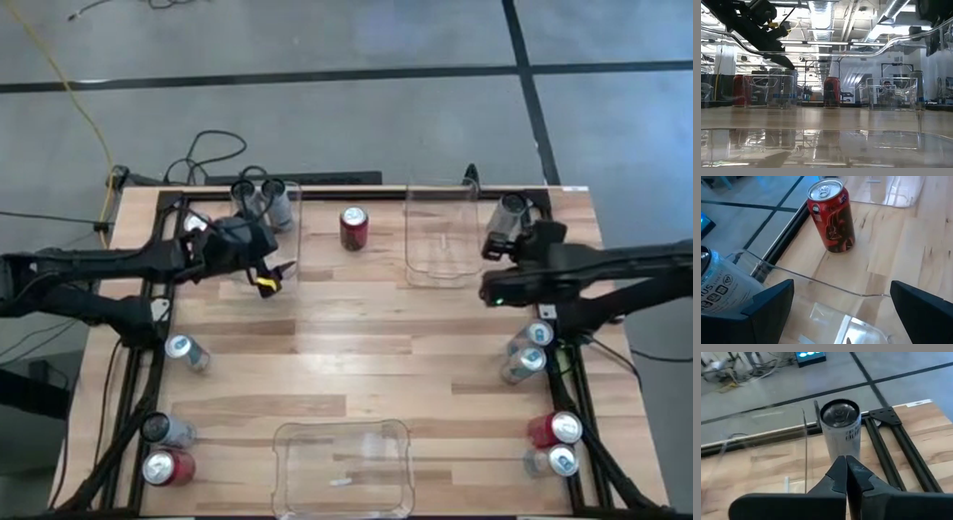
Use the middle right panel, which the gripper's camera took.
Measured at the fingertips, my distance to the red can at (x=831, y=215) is 14.2 cm.
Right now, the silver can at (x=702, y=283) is 11.7 cm from the gripper tips.
